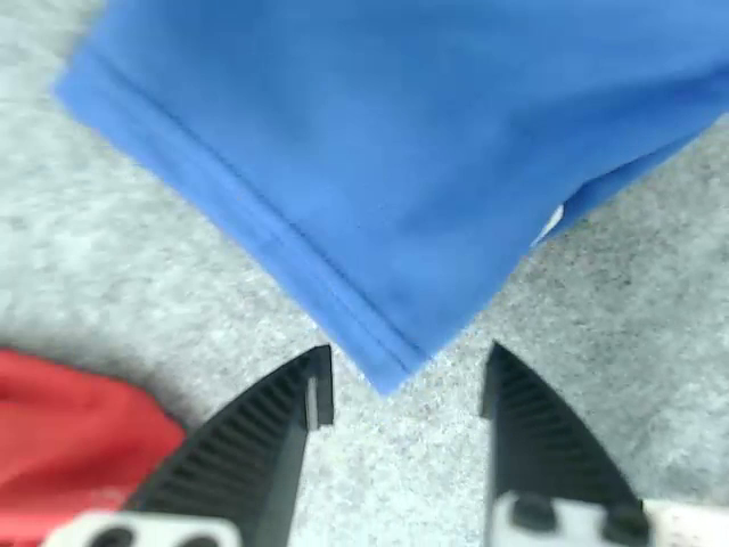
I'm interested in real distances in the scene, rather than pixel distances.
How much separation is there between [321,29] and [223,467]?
12.6 centimetres

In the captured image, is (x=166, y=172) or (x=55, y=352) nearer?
(x=166, y=172)

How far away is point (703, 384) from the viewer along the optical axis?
21.8 centimetres

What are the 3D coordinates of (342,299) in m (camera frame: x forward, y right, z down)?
(0.192, -0.008, 0.009)

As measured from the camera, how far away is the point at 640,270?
0.194 metres

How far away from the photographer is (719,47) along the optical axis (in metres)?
0.160

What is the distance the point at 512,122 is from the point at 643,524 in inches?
5.01

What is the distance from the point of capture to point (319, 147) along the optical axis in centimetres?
17.0

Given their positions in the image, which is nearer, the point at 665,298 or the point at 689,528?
the point at 665,298

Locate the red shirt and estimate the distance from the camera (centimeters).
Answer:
(68,422), 18.1 centimeters

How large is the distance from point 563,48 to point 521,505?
138 mm

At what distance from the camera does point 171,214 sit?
7.09 inches

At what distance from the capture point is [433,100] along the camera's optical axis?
0.540 feet

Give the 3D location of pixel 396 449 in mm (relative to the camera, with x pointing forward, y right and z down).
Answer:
(227, 15, 77)

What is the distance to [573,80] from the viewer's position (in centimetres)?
16.3

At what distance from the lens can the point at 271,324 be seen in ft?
0.657

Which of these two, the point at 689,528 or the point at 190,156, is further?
the point at 689,528

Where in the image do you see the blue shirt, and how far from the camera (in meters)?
(399, 148), 0.171 meters

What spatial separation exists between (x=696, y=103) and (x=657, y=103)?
12mm
